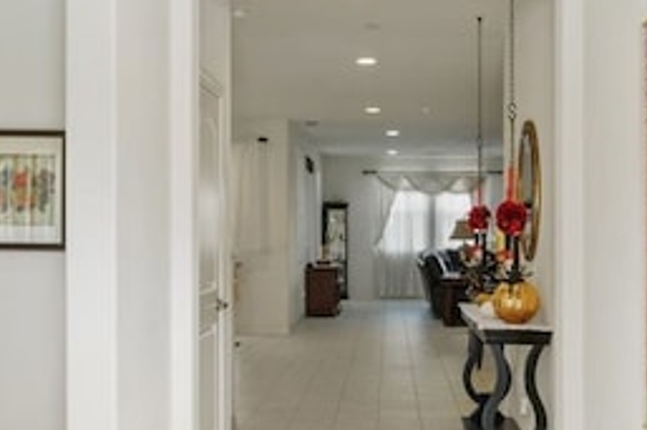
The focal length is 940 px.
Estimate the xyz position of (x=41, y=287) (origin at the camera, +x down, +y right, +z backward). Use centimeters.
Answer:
(31, -116, -393)

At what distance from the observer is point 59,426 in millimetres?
3898

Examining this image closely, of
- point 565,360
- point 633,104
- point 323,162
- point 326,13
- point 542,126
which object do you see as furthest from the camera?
point 323,162

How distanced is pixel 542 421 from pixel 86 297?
2.58 m

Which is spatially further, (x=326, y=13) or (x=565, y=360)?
(x=326, y=13)

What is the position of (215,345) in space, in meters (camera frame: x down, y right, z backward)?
(0.67, -0.55, -4.77)

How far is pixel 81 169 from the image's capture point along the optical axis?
3025mm

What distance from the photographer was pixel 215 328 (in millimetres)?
4776

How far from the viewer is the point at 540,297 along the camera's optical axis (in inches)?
194

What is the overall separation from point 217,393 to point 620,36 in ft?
9.05

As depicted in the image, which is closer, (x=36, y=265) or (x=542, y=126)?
(x=36, y=265)

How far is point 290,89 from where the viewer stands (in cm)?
907

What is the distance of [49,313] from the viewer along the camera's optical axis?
3.93m

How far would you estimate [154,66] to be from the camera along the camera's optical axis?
11.9 feet

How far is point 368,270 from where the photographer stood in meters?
17.2

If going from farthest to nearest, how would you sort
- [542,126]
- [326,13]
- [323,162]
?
[323,162] → [326,13] → [542,126]

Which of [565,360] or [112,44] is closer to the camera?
[112,44]

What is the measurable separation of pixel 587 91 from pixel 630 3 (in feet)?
2.21

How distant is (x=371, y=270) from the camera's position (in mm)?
17244

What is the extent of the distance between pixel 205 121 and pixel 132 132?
54.3 inches

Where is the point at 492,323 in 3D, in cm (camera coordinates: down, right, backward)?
(56, 88, -482)

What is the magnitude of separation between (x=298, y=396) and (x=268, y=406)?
0.48 metres

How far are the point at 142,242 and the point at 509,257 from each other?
2964 millimetres
